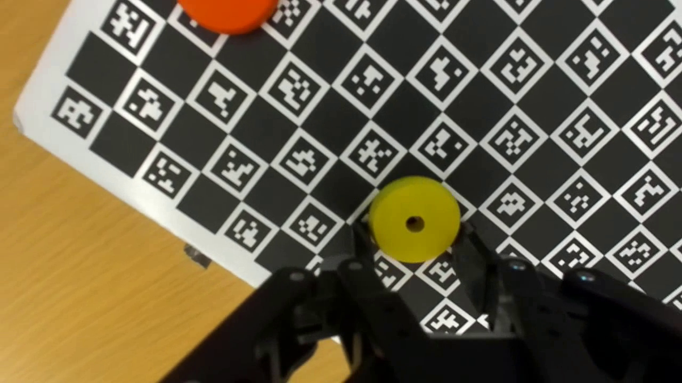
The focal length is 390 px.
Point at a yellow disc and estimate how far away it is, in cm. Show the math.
Position in the image: (400, 216)
Opposite edges: (383, 251), (446, 188)
Size in pixels = sqrt((446 - 383)^2 + (251 - 188)^2) = 89 px
Real size ≈ 3.6 cm
Depth = focal length * real size / size in pixels = 390 * 3.6 / 89 = 15.8 cm
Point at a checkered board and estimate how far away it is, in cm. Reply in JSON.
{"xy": [341, 194], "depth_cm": 16.3}
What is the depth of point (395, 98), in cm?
15.0
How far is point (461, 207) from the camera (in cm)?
16.5
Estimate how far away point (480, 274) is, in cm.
13.5
